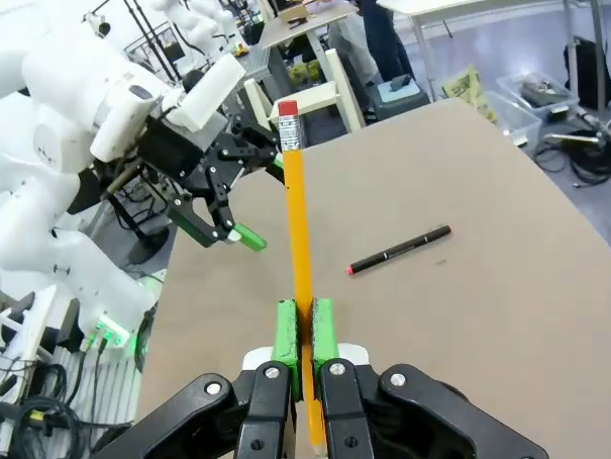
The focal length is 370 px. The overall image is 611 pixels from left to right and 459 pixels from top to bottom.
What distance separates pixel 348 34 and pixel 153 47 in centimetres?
144.0

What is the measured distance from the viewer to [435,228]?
426 millimetres

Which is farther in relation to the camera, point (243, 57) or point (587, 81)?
point (243, 57)

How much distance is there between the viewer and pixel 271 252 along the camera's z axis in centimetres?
51.2

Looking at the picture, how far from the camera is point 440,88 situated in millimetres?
1788

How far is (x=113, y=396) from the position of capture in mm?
590

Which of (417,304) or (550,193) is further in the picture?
(550,193)

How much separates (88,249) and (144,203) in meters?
2.193

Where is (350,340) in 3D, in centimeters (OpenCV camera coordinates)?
(4.6, 11.2, 36.0)

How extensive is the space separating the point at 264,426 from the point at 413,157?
529 mm

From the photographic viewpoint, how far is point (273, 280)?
46.9 centimetres

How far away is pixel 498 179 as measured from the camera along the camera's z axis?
0.442 metres

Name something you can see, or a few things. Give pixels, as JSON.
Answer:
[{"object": "clear bin", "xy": [528, 93]}]

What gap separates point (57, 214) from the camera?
58.4 centimetres

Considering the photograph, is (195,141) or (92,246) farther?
(92,246)

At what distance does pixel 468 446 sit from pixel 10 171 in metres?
0.745

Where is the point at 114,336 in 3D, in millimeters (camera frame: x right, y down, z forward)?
(-394, 217, 665)

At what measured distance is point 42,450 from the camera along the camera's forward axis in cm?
52.3
